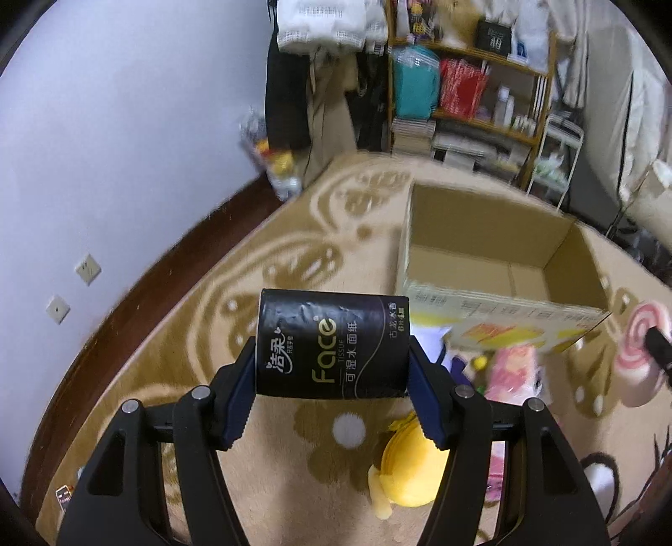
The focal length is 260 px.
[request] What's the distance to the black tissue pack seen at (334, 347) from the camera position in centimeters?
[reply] 9.8 cm.
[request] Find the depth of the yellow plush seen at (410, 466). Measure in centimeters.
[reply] 14.9 cm.
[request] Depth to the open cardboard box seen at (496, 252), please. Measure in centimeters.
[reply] 31.1 cm.
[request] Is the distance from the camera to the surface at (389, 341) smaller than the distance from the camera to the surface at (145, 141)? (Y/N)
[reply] Y.
